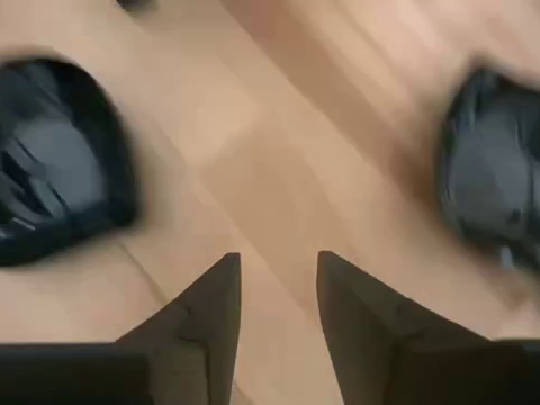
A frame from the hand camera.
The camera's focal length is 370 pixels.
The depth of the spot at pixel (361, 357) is 3.0 in.
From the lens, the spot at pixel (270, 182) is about 6.9 in away.
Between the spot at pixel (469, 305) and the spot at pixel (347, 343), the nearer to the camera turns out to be the spot at pixel (347, 343).
